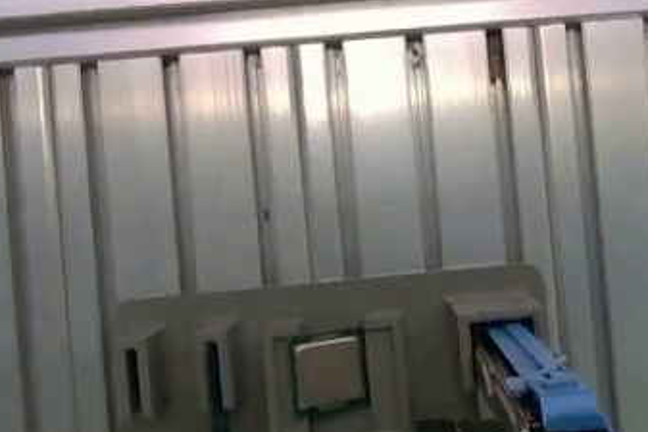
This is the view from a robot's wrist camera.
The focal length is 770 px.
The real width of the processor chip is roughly 1.2 inches.
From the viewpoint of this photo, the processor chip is 13.9 inches away.
